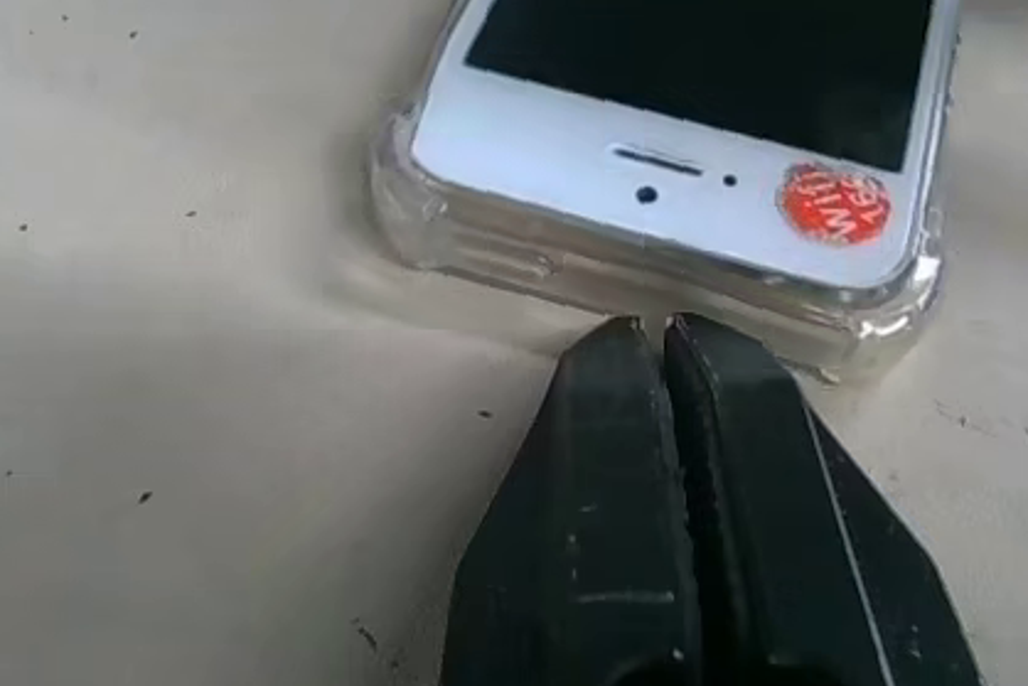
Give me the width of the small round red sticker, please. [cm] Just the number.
1
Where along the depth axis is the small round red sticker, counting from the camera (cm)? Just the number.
10
